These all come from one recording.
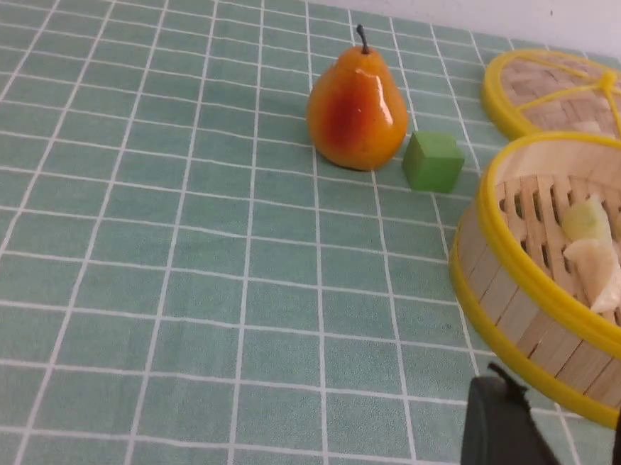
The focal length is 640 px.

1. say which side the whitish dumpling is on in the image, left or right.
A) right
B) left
A) right
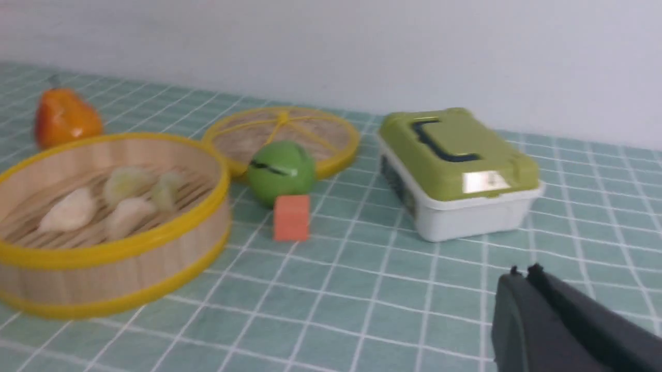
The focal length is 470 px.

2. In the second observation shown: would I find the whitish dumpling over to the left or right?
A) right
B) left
B) left
